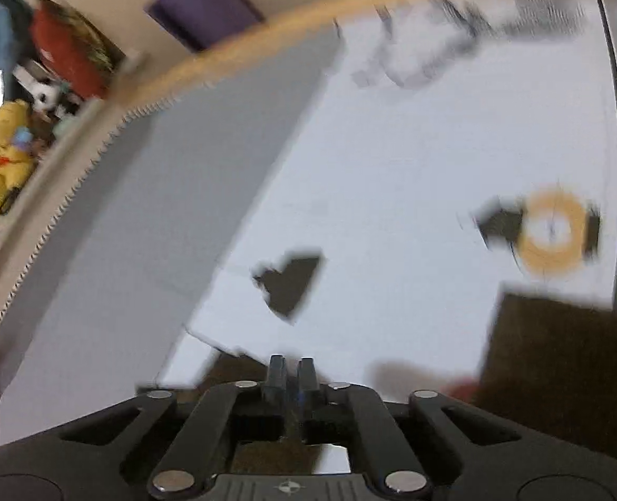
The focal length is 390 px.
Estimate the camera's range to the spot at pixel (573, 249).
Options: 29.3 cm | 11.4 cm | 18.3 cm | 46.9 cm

18.3 cm

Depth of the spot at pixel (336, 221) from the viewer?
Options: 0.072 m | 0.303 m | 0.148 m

0.303 m

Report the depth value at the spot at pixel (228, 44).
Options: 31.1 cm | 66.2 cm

66.2 cm

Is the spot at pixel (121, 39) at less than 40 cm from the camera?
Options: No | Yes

No

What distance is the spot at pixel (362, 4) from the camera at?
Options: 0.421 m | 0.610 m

0.421 m

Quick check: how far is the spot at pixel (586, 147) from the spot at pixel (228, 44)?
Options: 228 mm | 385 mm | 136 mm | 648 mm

648 mm

